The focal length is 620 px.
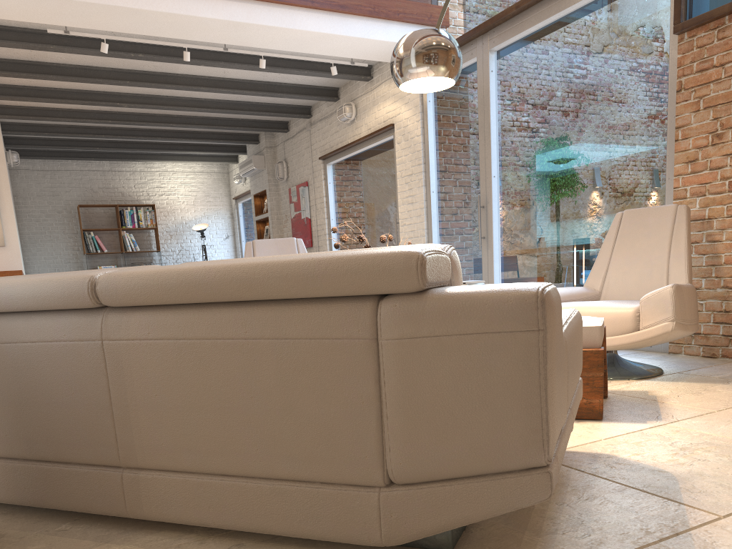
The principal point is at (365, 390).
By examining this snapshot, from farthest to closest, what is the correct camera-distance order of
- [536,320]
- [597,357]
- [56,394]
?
[597,357]
[56,394]
[536,320]

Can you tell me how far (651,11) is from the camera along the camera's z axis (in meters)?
4.21

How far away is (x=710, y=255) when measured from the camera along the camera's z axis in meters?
3.98

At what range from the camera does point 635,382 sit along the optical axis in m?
3.45

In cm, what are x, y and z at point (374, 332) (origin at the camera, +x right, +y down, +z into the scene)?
(2, -13, 138)

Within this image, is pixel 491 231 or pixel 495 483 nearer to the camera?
pixel 495 483

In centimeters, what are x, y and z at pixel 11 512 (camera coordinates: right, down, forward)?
(-114, 39, 201)

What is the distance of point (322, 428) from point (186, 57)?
5641 mm

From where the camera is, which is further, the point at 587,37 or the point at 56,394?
the point at 587,37

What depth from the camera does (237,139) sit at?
33.4ft

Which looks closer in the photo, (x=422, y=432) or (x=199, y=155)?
(x=422, y=432)

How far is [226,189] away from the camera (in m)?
12.7

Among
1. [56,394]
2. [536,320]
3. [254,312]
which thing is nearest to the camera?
[536,320]

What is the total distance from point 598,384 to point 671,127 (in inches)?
97.8

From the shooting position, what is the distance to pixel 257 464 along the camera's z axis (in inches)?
61.7

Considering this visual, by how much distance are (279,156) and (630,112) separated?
6.82 meters

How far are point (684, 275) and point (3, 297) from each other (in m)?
3.53

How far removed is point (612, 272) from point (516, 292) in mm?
3126

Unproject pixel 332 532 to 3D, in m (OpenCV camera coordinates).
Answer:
(-0.08, 0.35, 1.52)

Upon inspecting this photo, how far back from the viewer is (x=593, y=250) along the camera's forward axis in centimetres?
492

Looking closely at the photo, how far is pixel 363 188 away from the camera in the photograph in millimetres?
8026

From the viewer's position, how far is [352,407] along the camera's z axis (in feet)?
4.71

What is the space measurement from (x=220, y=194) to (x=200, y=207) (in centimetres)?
50
